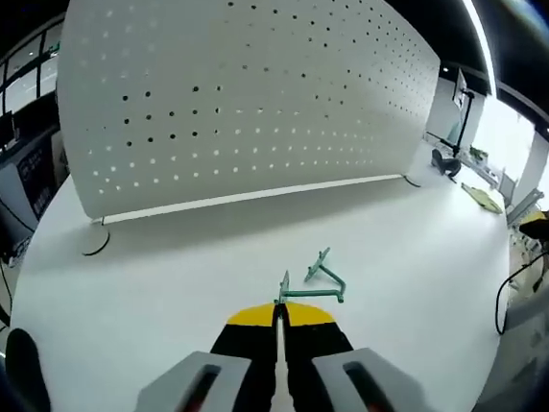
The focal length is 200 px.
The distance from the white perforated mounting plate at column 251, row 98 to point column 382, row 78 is 23.9cm.
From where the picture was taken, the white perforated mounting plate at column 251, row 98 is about 20.9cm away.
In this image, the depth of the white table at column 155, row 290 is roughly 15.4cm.
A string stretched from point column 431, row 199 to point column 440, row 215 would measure 7.6cm.
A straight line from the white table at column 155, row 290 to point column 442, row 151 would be 205.5cm long.
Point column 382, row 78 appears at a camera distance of 26.3cm.
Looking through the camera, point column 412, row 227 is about 29.5cm away.
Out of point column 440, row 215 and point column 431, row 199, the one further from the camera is point column 431, row 199.
